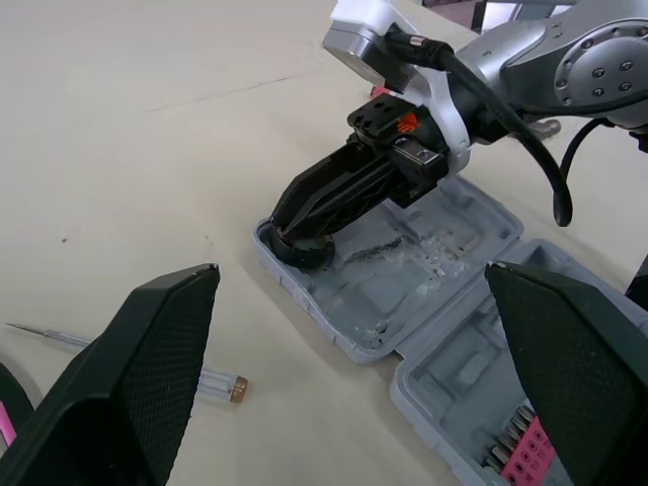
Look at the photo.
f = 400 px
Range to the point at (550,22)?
22.6 cm, roughly.
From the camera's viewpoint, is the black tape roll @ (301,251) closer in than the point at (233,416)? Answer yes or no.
No.
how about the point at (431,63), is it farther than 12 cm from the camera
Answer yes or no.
Yes.
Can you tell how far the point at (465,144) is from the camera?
22.9 cm.
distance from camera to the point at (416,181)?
It's roughly 22.2 cm from the lens.
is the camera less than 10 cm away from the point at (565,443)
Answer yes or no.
Yes.
